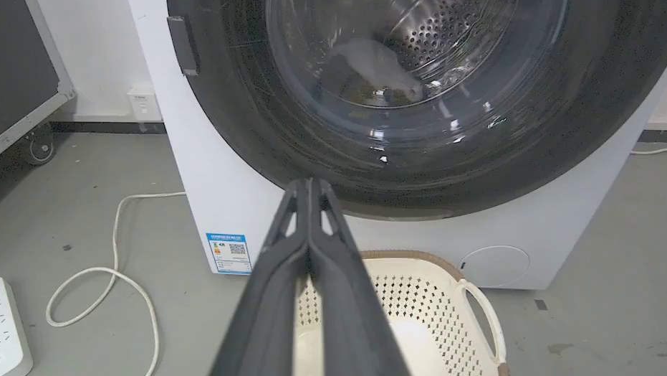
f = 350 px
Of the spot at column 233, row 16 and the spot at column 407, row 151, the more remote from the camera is the spot at column 407, row 151.
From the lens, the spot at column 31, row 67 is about 34.5 in away.
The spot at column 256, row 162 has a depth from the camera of 17.5 in.
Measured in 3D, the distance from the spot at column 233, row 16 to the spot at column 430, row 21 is 8.7 in.
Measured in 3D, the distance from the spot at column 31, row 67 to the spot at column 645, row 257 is 61.0 in.
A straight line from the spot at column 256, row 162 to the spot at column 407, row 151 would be 7.6 in long.
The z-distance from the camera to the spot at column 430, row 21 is 15.6 in.
